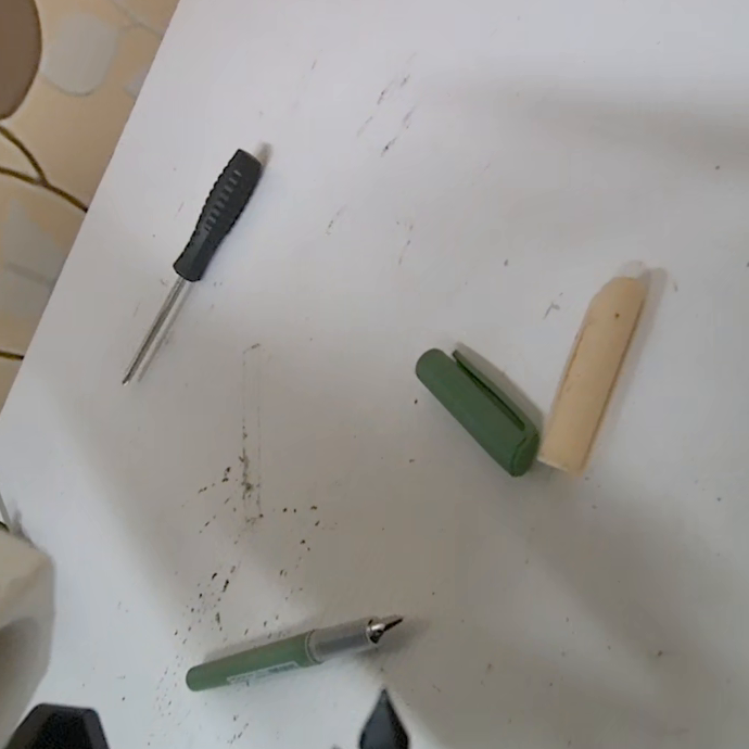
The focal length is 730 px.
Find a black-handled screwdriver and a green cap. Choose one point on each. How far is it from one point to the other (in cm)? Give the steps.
Black-handled screwdriver: pixel (231, 193), depth ≈ 39.5 cm
Green cap: pixel (484, 410), depth ≈ 24.4 cm
Difference across the image ≈ 15.8 cm
Depth difference = 39.5 - 24.4 = 15.1 cm
Straight-line distance = √(difference across the image² + depth difference²) = √(15.8² + 15.1²) = 21.9 cm
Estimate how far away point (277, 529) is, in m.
0.313
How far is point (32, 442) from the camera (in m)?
0.520
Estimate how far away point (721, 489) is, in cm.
19.5
